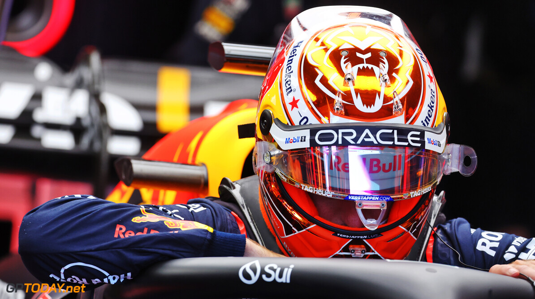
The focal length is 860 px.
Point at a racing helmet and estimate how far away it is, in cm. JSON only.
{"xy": [351, 136], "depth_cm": 111.6}
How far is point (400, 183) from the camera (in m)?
1.134
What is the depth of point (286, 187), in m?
1.194
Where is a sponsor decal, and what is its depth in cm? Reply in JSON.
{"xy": [366, 137], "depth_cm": 111.6}
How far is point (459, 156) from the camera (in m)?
1.225
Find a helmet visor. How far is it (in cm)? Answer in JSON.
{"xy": [356, 169], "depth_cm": 111.6}
